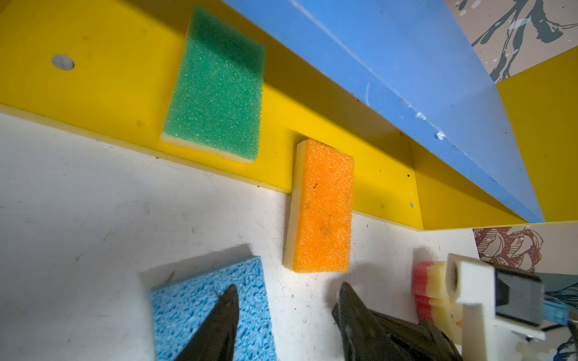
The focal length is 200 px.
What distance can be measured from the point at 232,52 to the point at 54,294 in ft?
0.633

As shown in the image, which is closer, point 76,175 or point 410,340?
point 76,175

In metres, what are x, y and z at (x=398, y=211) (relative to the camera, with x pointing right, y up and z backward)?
(0.171, -0.051, -0.313)

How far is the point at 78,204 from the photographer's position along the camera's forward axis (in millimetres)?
124

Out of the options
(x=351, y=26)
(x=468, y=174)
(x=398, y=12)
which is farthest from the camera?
(x=468, y=174)

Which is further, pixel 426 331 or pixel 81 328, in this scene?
pixel 426 331

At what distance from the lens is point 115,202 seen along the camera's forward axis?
134 millimetres

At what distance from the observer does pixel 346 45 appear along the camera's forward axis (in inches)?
2.70

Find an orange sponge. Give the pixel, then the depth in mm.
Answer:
(322, 206), 200 mm

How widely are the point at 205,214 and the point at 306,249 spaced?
0.092 m

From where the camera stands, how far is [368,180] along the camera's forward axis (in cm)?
28.6

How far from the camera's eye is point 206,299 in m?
0.137

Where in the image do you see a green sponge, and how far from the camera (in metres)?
(215, 87), 0.161 metres

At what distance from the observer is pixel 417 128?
0.100m

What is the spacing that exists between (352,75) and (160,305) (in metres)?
0.155

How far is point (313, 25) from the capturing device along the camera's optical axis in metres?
0.063

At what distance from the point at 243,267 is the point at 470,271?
17.0 cm

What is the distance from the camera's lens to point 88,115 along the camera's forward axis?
12.8 cm

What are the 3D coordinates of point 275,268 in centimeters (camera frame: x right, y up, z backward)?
(-1.1, -8.0, -18.8)

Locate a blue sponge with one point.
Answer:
(209, 306)
